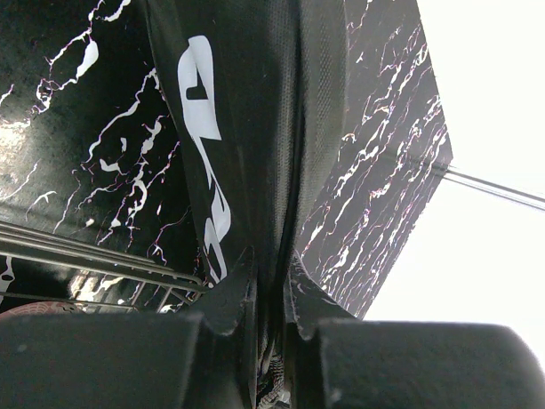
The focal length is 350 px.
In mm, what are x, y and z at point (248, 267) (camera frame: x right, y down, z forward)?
(-8, 21, 116)

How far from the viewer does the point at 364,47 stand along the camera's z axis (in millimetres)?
437

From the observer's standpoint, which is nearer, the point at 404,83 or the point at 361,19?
the point at 361,19

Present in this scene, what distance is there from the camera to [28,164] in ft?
0.761

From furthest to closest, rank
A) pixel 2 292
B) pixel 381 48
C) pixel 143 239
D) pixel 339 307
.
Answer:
pixel 381 48
pixel 143 239
pixel 2 292
pixel 339 307

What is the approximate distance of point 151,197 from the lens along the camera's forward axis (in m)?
0.306

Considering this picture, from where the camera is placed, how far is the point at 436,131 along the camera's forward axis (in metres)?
0.699

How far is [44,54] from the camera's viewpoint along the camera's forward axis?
0.216 metres

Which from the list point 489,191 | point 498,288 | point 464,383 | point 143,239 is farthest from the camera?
point 489,191

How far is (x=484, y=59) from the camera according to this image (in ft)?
1.677

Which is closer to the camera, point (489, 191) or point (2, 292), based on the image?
point (2, 292)

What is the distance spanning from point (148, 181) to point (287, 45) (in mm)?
234

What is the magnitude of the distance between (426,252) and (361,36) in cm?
60.6

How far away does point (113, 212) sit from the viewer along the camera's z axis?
0.940 ft

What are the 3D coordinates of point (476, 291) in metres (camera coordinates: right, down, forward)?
(0.461, 0.196, 0.772)

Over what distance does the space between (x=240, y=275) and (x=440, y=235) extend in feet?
2.832

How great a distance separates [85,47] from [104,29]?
18mm

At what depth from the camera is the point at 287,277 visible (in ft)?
0.348

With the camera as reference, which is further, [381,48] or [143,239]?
[381,48]

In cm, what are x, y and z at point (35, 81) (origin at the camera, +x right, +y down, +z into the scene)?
(-15.0, -7.8, 21.8)

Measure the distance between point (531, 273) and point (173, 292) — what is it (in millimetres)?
760

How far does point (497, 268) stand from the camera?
0.766 meters

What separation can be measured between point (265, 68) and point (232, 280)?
6.3 centimetres
